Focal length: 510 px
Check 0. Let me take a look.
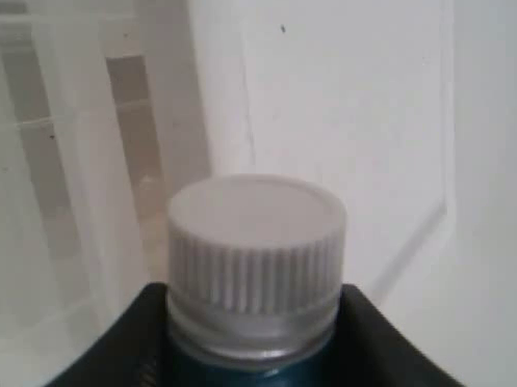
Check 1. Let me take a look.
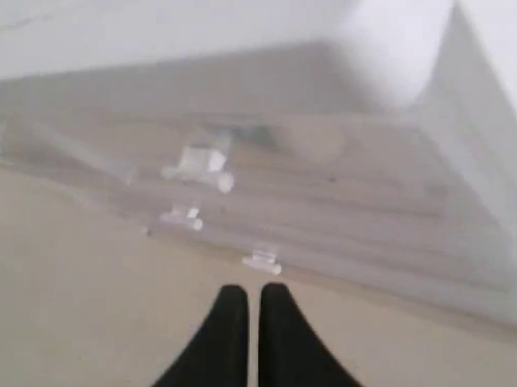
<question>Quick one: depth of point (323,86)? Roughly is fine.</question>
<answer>Around 0.07 metres.</answer>
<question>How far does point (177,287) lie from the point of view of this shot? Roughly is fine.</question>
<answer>It's about 0.41 metres away.</answer>
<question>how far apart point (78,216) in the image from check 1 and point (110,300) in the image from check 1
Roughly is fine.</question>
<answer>Estimated: 0.14 metres.</answer>
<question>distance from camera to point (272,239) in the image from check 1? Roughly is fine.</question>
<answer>Close to 0.26 metres.</answer>
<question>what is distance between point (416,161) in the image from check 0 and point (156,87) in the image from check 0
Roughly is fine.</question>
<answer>About 0.17 metres.</answer>
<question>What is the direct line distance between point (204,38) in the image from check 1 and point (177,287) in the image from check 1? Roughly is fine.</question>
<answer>That's roughly 0.35 metres.</answer>
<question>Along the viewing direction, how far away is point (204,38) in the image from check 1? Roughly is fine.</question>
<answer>0.08 metres, roughly.</answer>
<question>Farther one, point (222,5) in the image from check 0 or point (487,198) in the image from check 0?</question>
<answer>Looks like point (487,198) in the image from check 0.</answer>
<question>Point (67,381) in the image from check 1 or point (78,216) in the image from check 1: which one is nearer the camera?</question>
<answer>Point (67,381) in the image from check 1, by the look of it.</answer>
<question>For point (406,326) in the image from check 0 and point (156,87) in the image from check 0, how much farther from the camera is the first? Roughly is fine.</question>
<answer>It's 0.24 metres deeper.</answer>
